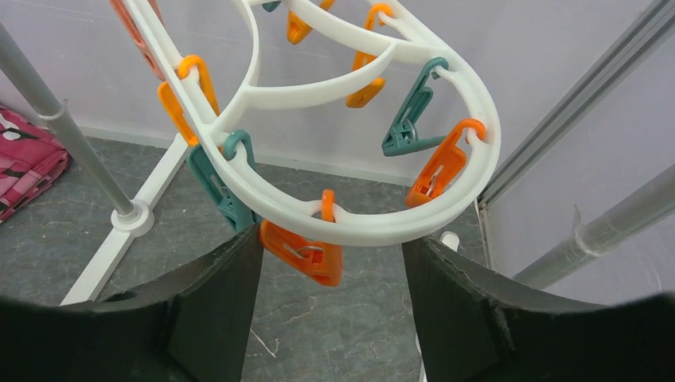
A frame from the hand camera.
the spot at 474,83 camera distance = 6 inches
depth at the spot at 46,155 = 23 inches
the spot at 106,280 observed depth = 20 inches
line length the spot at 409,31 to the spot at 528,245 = 21 inches
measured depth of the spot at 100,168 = 17 inches
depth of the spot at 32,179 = 22 inches
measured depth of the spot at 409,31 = 6 inches
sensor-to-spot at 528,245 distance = 22 inches
